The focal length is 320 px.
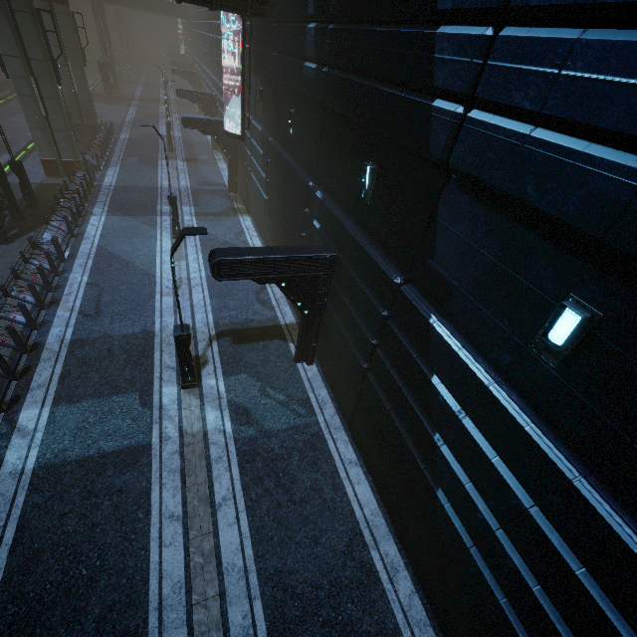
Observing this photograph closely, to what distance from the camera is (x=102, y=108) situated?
3912cm

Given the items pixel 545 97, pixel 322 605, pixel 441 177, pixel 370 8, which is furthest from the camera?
pixel 322 605

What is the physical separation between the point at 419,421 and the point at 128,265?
1535 cm

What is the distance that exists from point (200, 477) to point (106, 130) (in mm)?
32678

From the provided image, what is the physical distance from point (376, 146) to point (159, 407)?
386 inches

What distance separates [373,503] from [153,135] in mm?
39648

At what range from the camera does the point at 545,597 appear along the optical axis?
454 cm

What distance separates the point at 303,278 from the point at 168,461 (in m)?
6.48

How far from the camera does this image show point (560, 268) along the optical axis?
402cm

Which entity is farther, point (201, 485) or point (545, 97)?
point (201, 485)

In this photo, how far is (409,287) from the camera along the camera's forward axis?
266 inches

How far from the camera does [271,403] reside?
10945 millimetres

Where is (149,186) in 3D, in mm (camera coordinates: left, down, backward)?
(12398, -9692, -23406)

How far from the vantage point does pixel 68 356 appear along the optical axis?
1111 centimetres

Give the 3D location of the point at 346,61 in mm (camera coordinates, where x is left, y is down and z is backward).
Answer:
(-698, -6333, -7840)

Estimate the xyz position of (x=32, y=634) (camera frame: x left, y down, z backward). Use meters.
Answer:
(5.54, 6.12, -6.17)

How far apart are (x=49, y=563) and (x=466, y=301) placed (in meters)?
10.3

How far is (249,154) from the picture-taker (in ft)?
64.4

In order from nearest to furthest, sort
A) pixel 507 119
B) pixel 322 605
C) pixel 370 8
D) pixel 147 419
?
pixel 507 119, pixel 370 8, pixel 322 605, pixel 147 419

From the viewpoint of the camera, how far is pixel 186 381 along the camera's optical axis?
1064 centimetres

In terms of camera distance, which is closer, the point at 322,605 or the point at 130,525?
the point at 322,605

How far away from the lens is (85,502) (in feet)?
26.1

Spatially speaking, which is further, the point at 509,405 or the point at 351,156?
the point at 351,156
